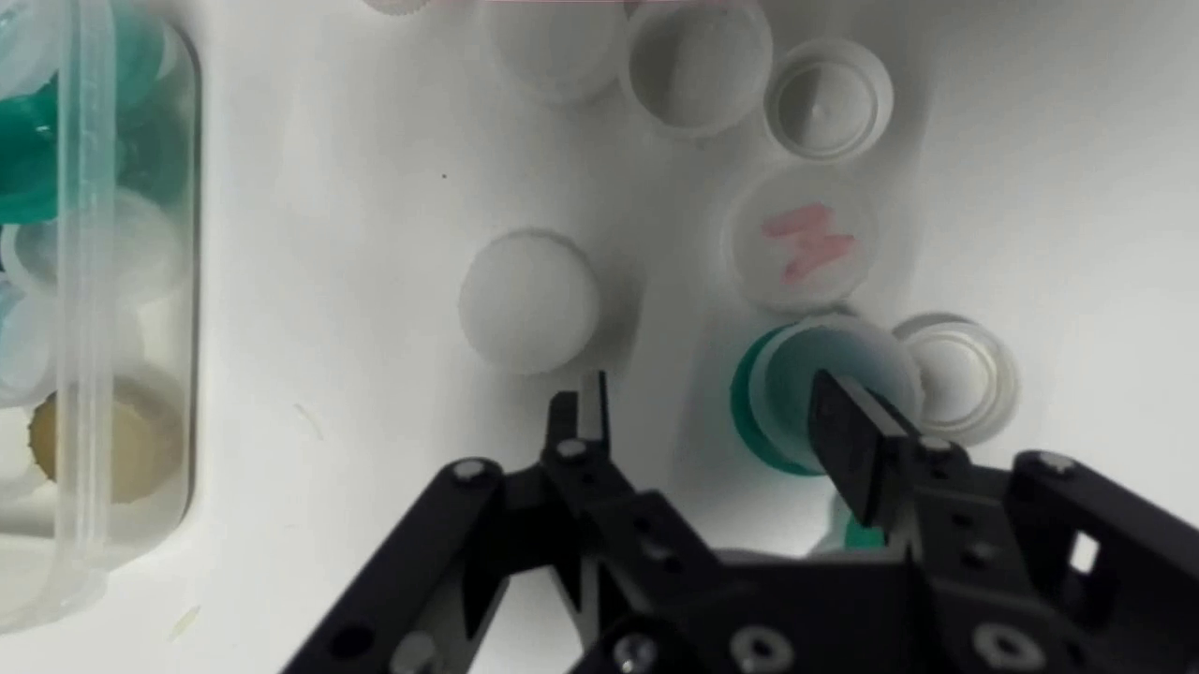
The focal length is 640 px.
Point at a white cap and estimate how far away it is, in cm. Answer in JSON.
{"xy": [801, 230], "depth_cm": 16.9}
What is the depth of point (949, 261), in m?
0.17
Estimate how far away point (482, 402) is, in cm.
19.0
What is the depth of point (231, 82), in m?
0.20
